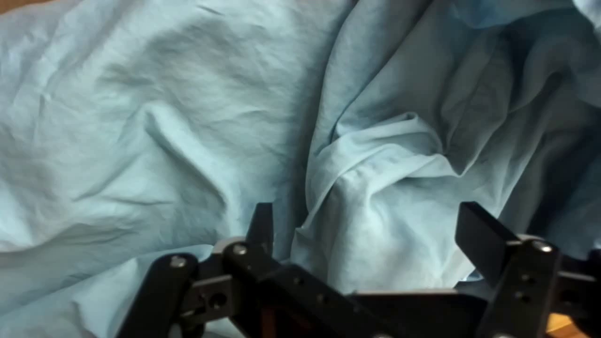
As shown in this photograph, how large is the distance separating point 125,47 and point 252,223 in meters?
0.118

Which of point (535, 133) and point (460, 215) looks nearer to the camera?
point (460, 215)

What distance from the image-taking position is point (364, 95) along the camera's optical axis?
0.654ft

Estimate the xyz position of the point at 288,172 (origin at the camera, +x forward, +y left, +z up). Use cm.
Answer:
(23.1, 0.9, -0.1)

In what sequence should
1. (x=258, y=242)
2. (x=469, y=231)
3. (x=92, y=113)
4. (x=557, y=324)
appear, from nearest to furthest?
(x=258, y=242) → (x=469, y=231) → (x=92, y=113) → (x=557, y=324)

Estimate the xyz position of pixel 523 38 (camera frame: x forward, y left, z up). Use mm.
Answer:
(189, -122, 73)

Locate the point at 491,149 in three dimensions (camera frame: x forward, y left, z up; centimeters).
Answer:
(21.6, -11.9, 1.4)

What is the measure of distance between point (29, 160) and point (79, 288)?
0.096 meters

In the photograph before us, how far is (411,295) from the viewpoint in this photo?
3.75 inches

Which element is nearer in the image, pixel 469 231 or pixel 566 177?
pixel 469 231

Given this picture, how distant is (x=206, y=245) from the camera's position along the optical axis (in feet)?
0.735

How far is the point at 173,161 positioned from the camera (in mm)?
213

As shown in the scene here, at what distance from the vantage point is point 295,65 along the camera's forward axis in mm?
201

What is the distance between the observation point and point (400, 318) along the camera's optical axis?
0.086 meters

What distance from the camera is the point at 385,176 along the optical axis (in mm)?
186

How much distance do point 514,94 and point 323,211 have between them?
13.1cm

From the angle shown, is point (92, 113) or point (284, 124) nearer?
point (92, 113)

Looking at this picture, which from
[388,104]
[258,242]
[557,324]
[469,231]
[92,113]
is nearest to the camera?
[258,242]

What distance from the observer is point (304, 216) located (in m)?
0.242

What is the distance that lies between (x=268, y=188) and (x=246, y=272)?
0.423 ft

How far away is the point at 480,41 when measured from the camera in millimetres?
190

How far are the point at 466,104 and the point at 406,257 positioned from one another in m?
0.096

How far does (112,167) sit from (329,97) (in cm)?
13.0
